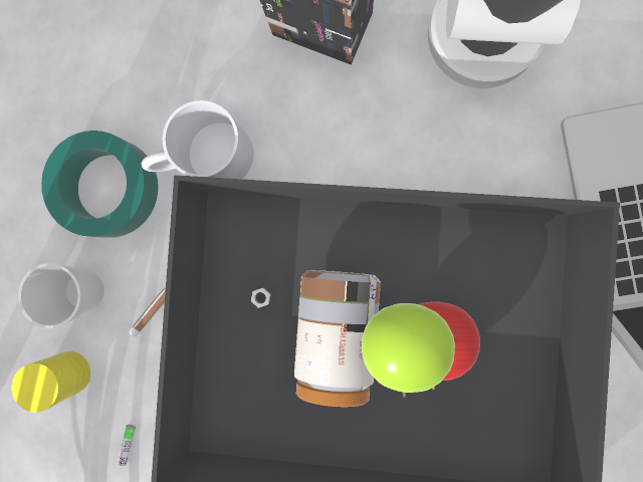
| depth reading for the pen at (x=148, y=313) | 0.68 meters. |
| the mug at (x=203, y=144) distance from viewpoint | 0.69 meters. |
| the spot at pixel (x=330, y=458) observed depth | 0.68 meters. |
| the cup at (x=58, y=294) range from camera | 0.68 meters. |
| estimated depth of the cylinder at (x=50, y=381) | 0.62 meters. |
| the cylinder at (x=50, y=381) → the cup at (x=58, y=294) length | 0.10 meters. |
